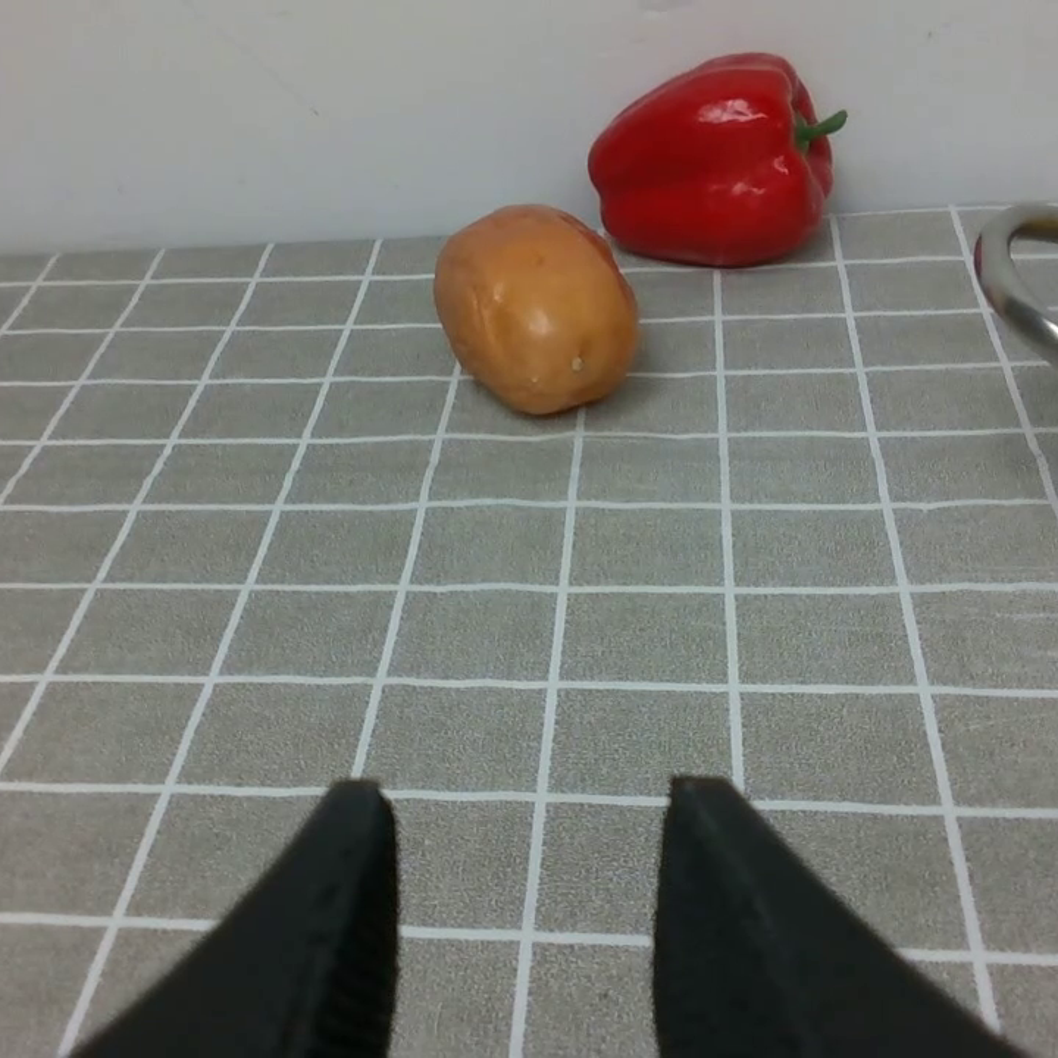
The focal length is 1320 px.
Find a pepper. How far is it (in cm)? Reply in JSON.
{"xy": [711, 156], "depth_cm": 48.2}
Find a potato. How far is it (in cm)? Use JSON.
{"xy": [535, 303], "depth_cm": 41.3}
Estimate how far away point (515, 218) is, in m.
0.444
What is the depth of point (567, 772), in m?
0.318
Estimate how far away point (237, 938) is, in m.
0.087
